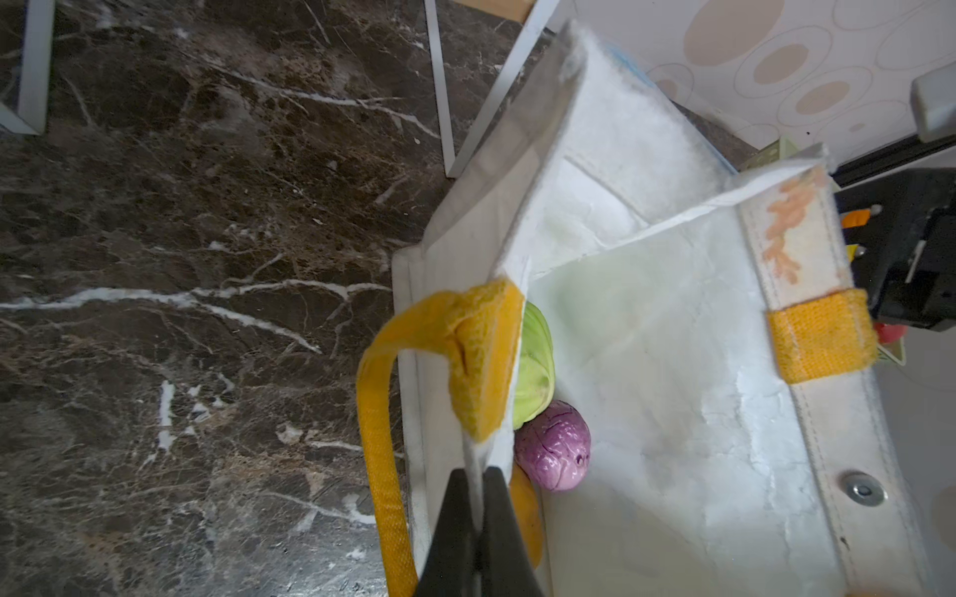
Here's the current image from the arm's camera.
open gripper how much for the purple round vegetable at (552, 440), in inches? 2 inches
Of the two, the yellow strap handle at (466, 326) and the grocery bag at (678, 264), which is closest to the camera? The yellow strap handle
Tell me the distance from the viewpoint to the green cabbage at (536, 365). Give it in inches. 9 inches
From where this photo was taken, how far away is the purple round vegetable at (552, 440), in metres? 0.24 metres
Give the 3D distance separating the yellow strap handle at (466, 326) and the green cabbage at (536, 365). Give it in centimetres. 17 centimetres
